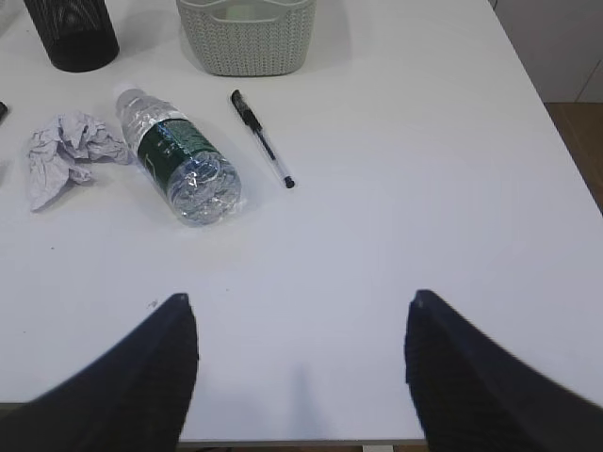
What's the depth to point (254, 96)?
approximately 522 mm
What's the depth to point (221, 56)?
approximately 512 mm
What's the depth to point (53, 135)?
approximately 427 mm
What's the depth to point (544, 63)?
approximately 1549 mm
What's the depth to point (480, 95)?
approximately 526 mm
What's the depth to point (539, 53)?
approximately 1515 mm
